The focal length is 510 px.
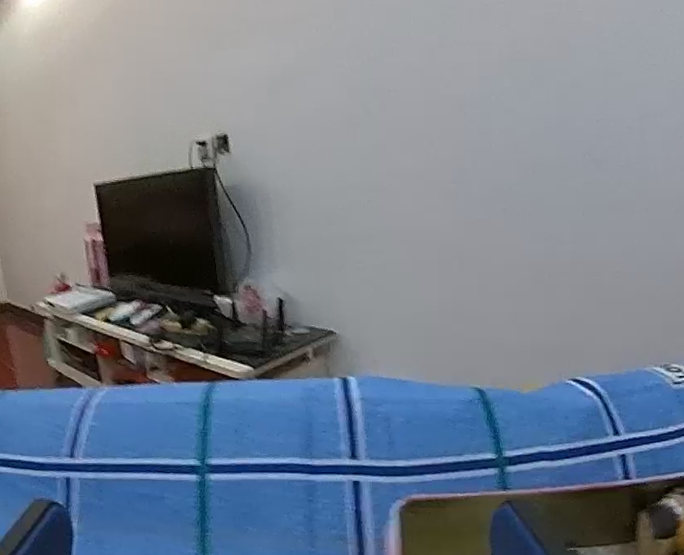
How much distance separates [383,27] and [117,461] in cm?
135.3

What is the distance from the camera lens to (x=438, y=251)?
1350 millimetres

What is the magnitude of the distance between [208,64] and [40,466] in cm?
175.2

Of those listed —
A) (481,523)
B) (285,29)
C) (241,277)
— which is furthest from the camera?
(241,277)

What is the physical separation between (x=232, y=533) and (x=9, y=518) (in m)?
0.131

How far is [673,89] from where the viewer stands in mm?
901

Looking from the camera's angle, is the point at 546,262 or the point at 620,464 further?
the point at 546,262

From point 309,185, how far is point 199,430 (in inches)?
53.42

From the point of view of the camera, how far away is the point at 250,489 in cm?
23.4

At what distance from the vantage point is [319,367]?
1.581 m

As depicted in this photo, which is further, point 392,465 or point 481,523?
point 392,465

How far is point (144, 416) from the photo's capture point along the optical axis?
0.261 meters

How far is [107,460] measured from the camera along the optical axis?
0.238m

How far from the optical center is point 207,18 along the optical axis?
5.438ft

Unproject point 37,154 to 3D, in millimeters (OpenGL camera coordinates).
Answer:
(-1880, 859, -2707)

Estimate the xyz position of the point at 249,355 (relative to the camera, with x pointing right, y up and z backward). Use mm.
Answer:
(-261, -217, -1384)

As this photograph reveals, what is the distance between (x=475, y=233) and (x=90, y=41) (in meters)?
2.114

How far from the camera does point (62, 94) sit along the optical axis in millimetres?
2385

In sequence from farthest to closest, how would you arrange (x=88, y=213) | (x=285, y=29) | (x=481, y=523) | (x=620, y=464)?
(x=88, y=213)
(x=285, y=29)
(x=620, y=464)
(x=481, y=523)

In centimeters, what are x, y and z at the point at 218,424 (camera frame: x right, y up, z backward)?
(-6.6, -7.9, -25.7)

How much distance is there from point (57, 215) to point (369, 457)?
2.990 meters

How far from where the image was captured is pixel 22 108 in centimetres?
277.1

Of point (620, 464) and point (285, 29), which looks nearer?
point (620, 464)
